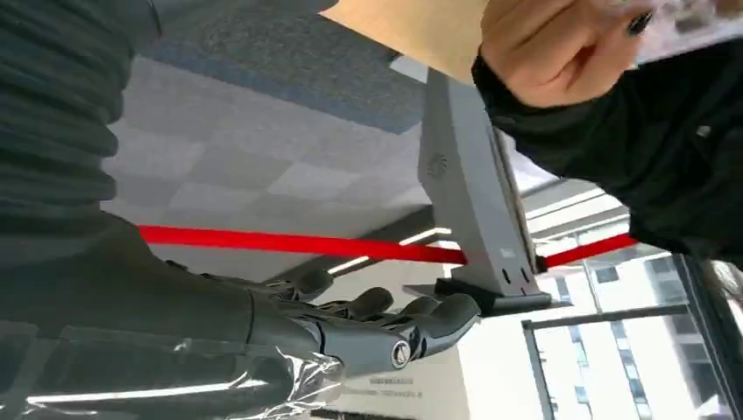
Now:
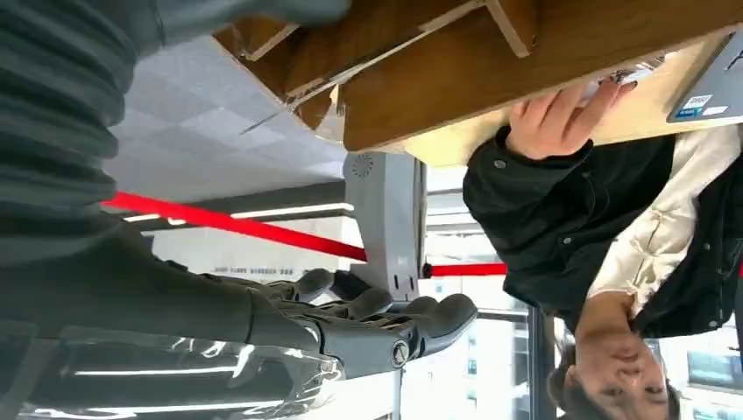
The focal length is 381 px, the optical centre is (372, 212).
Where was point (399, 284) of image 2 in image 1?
[511, 279]
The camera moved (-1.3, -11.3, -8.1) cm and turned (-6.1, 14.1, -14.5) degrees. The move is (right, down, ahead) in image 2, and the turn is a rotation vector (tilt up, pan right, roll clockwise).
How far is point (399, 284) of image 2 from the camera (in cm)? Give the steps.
In image 1: (511, 279)
Lens distortion: small
With the camera's turn undone = (511, 279) rotated by (6.1, -14.1, 14.5) degrees = (397, 255)
Shift in y = 255 − 284 = -29 px
Pixels from centre = 255 − 212 = 43 px
Depth = (focal length × move down − pixels from centre × move ahead) ÷ shift = (381 × (-11.3) − 43 × (-8.1)) ÷ (-29) = (-4305.3 − (-348.3)) ÷ (-29) = -3957 ÷ (-29) = 136.4 cm
